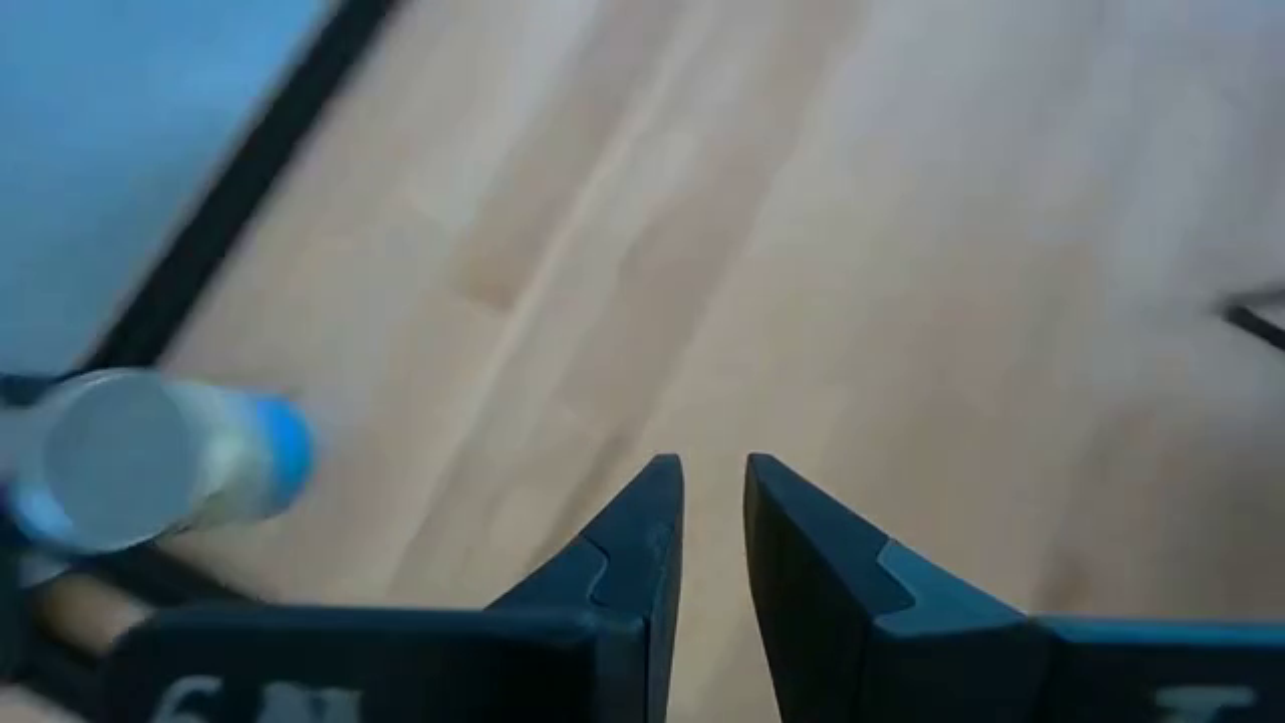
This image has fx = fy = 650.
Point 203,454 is 0.094 meters above the work surface.
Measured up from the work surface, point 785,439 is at 0.000 meters.
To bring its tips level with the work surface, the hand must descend 0.245 meters.
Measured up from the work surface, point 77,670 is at 0.017 meters.
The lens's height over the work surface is 0.355 meters.
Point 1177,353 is 0.000 meters above the work surface.
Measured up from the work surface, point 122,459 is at 0.094 meters.
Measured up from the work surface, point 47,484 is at 0.095 meters.
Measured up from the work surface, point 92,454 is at 0.094 meters.
